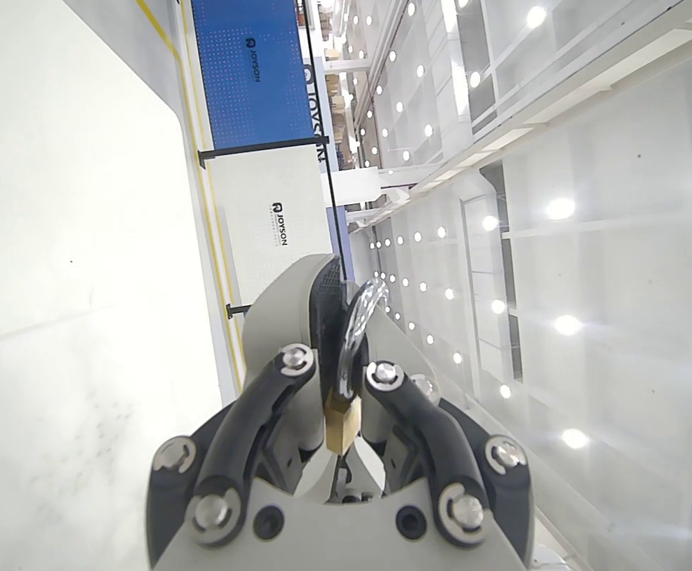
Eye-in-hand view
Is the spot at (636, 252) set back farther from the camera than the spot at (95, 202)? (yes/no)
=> yes
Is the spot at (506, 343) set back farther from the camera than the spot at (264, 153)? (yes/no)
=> yes
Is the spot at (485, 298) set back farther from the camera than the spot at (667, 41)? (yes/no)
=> yes
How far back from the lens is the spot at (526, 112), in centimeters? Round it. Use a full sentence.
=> The distance between the lens and the spot at (526, 112) is 465 centimeters.
